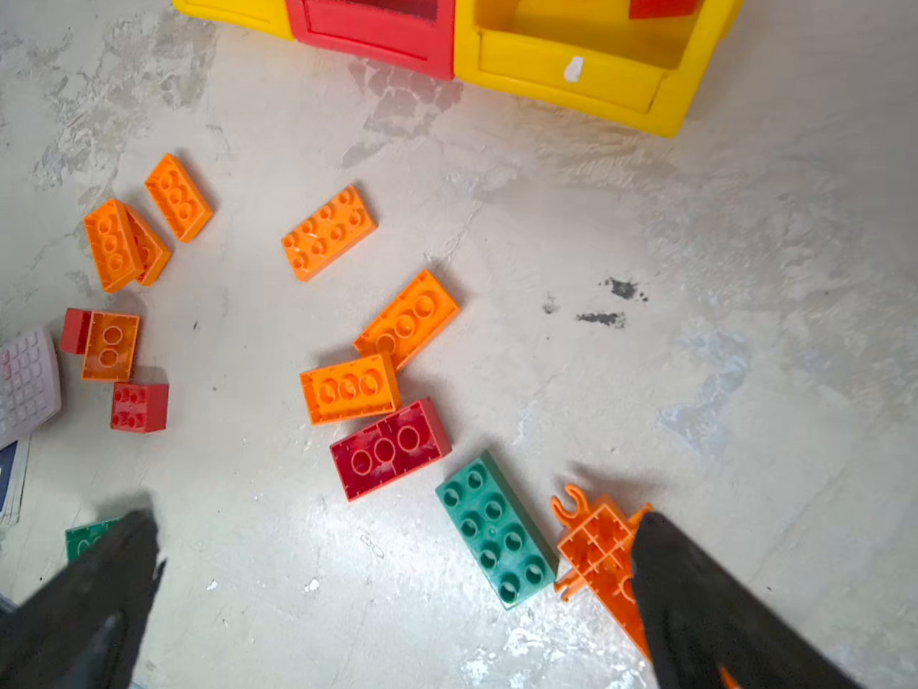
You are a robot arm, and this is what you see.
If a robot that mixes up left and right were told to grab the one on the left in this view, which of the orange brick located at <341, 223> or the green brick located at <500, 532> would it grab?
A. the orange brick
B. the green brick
B
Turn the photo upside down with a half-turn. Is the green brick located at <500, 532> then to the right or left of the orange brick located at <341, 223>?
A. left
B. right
A
